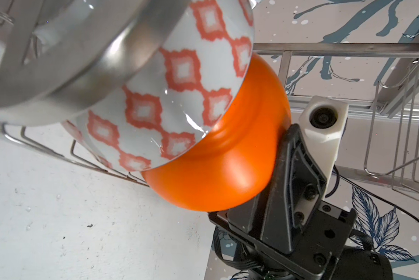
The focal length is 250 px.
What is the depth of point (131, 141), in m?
0.106
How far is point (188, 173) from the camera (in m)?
0.138
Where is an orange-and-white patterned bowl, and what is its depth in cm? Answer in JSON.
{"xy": [173, 81], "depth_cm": 9.3}
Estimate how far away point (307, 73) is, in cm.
70.8
